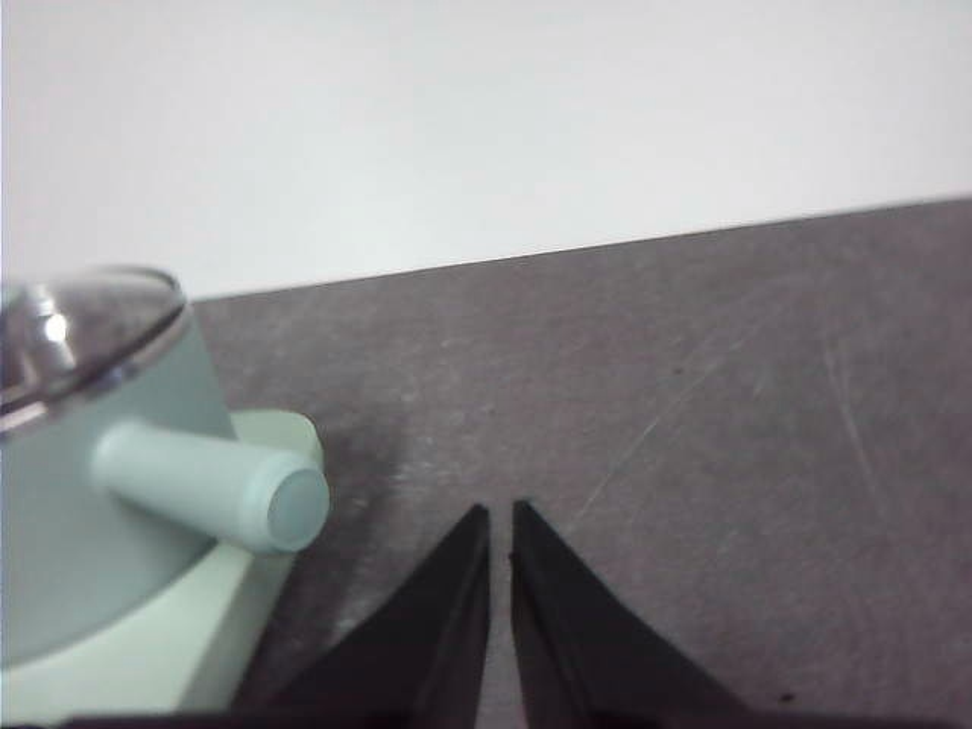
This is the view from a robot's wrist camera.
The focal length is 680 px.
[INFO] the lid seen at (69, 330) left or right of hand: left
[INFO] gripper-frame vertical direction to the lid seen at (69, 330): down
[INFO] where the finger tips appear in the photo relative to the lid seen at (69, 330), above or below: below
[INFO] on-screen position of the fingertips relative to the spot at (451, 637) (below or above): above
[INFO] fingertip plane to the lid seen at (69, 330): 20.5 centimeters
